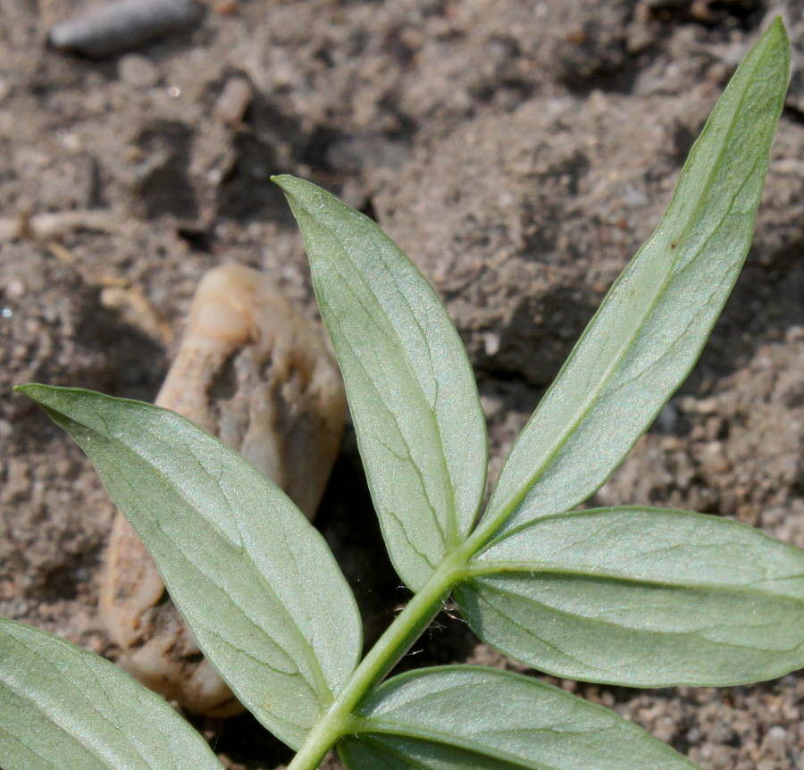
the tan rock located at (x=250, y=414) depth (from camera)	13 centimeters
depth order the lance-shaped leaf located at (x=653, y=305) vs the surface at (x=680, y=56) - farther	the surface at (x=680, y=56)
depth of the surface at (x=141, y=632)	12 centimeters
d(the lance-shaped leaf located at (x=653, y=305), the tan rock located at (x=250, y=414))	4 centimeters
